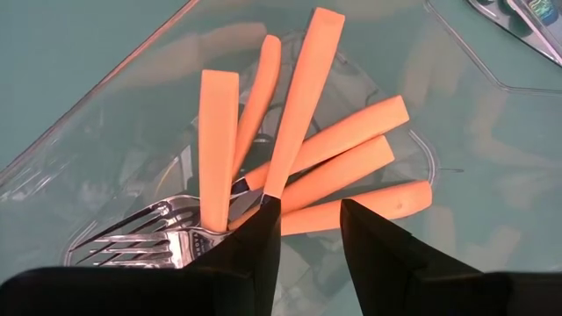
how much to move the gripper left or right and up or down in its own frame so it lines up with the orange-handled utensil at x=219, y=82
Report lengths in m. 0.040 m to the left and 0.045 m up
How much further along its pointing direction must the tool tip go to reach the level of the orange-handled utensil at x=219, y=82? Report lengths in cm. 4.2 cm
